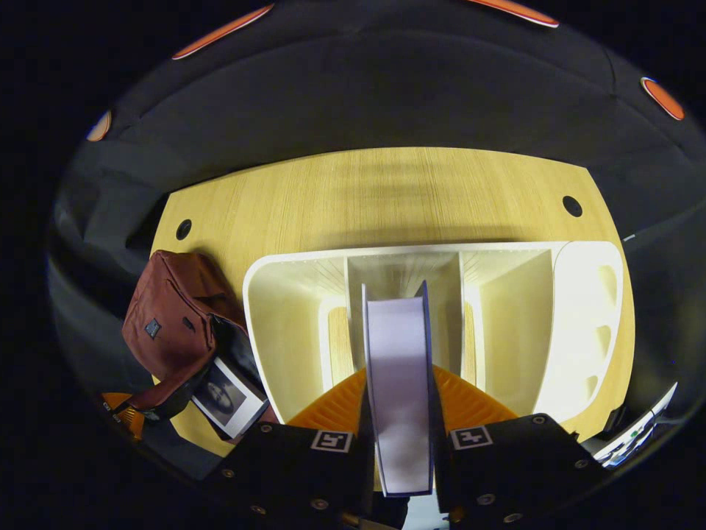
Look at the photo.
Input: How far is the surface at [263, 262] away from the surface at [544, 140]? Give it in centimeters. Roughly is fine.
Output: 49 cm
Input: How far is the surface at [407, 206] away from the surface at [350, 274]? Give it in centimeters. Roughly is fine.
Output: 24 cm
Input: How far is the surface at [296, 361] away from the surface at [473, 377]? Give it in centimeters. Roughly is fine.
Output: 25 cm
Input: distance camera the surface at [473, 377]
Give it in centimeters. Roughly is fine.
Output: 27 cm
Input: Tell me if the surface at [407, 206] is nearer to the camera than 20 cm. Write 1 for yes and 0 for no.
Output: 0
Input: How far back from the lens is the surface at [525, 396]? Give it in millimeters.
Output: 149 mm
